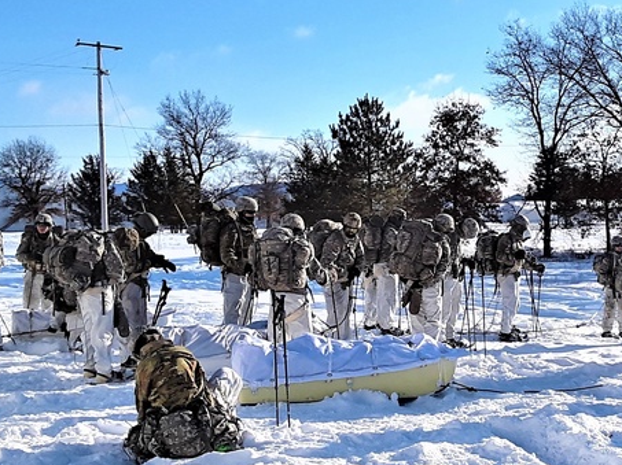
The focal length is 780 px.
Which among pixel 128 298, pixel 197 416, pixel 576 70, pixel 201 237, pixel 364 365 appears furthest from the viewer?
pixel 576 70

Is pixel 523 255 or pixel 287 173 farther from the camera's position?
pixel 287 173

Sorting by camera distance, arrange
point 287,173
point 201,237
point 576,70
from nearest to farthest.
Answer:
point 201,237, point 576,70, point 287,173

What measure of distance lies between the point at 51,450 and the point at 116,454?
1.88 feet

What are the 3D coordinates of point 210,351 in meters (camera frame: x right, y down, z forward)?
(-1.02, 1.27, 8.41)

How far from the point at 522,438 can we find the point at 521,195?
106 ft

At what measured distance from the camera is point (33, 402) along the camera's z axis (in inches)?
340

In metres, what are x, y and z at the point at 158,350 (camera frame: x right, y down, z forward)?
(-1.18, 0.95, 6.41)

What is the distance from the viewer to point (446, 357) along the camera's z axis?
8.19 metres

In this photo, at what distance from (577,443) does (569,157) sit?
32148 mm

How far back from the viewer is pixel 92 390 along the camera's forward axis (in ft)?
30.0

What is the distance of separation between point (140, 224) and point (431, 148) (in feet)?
97.0

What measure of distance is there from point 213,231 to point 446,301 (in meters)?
4.04

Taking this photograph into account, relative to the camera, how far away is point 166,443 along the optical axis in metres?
6.02

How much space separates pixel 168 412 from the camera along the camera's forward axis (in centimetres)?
606

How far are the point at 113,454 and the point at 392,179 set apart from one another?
3490 centimetres

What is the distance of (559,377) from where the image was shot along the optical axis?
9324 mm

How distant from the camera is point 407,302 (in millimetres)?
11775

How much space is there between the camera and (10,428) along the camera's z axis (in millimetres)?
7342

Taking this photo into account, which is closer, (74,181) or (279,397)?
(279,397)

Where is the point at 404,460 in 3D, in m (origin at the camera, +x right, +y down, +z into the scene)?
(0.71, 1.75, 5.83)

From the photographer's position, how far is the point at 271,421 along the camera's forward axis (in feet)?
24.2

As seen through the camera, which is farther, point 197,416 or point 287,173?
point 287,173
